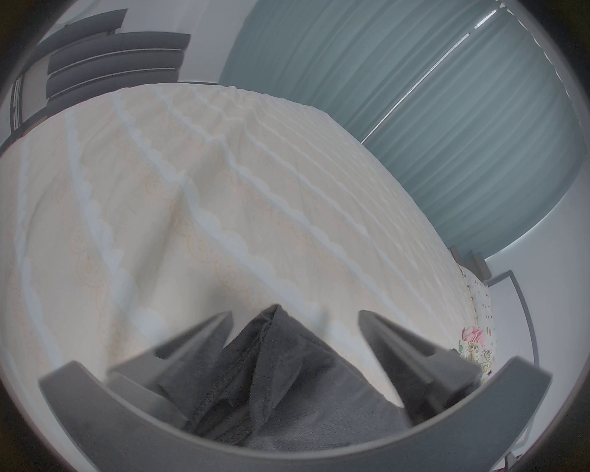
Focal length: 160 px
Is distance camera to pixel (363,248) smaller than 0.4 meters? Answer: Yes.
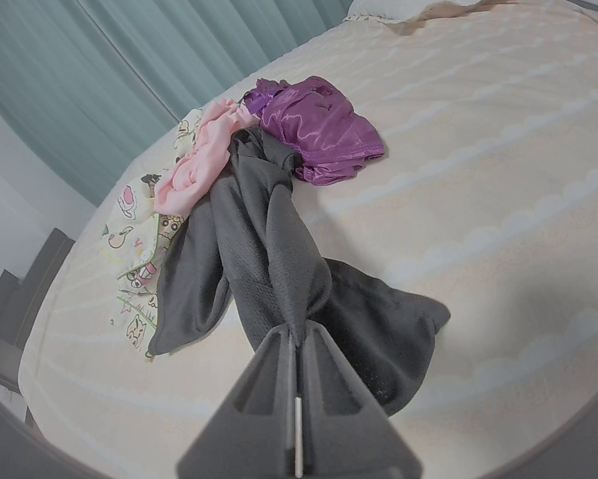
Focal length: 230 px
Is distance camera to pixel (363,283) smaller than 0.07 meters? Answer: No.
